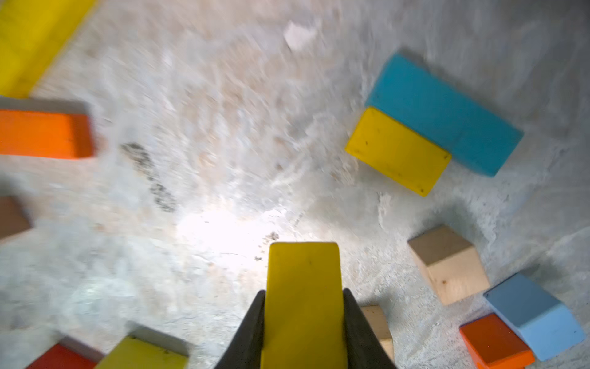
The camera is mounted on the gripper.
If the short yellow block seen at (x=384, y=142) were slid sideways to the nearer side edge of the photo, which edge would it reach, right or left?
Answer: right
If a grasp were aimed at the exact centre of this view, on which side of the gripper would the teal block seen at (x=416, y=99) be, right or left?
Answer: right
